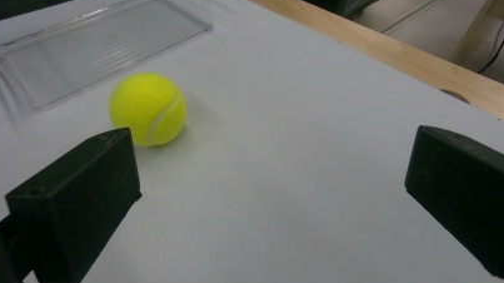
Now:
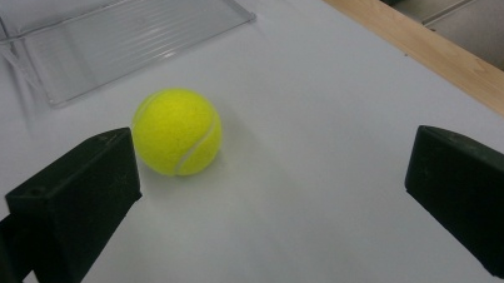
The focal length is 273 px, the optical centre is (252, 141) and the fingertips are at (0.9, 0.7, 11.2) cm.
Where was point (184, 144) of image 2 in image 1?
[153, 111]
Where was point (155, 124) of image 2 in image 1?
[128, 97]
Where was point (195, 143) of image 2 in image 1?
[163, 110]
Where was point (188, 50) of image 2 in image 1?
[154, 56]
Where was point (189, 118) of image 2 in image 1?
[156, 90]
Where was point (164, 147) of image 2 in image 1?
[136, 114]
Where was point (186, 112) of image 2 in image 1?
[153, 85]
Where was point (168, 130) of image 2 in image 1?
[138, 101]
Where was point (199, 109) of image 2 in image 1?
[164, 84]
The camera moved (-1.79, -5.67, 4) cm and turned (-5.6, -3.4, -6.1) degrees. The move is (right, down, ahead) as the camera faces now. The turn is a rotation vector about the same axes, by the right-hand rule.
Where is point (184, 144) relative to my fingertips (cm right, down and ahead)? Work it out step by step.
Match in image 1: (153, 111)
Lens distortion: small
Corrected for the turn = (153, 111) rotated by (5.6, 3.4, 6.1) degrees = (175, 75)
Parallax in y = 75 − 144 = -69 px
Pixels from centre = 75 − 141 = -66 px
Depth = (focal length × move down − pixels from centre × move ahead) ÷ parallax = (273 × (-5.67) − (-66) × 4) ÷ (-69) = (-1547.91 − (-264)) ÷ (-69) = -1283.91 ÷ (-69) = 18.6 cm
Right of the camera = (x − centre x) × depth ÷ focal length = (184 − 252) × 18.6 ÷ 273 = -4.6 cm
Down from the camera = (y − centre y) × depth ÷ focal length = (144 − 141) × 18.6 ÷ 273 = 0.2 cm
From the fingertips = (right, down, depth) − fingertips = (-4.6, 0.2, 18.6) − (0.9, 0.7, 11.2) = (-5.5, -0.5, 7.4) cm
Between the fingers? no
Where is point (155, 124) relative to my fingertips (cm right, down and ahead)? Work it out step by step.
Match in image 1: (128, 97)
Lens distortion: small
Corrected for the turn = (128, 97) rotated by (5.6, 3.4, 6.1) degrees = (151, 58)
Parallax in y = 58 − 124 = -66 px
Pixels from centre = 58 − 141 = -83 px
Depth = (focal length × move down − pixels from centre × move ahead) ÷ parallax = (273 × (-5.67) − (-83) × 4) ÷ (-66) = (-1547.91 − (-332)) ÷ (-66) = -1215.91 ÷ (-66) = 18.4 cm
Right of the camera = (x − centre x) × depth ÷ focal length = (155 − 252) × 18.4 ÷ 273 = -6.5 cm
Down from the camera = (y − centre y) × depth ÷ focal length = (124 − 141) × 18.4 ÷ 273 = -1.1 cm
From the fingertips = (right, down, depth) − fingertips = (-6.5, -1.1, 18.4) − (0.9, 0.7, 11.2) = (-7.4, -1.8, 7.2) cm
Between the fingers? no
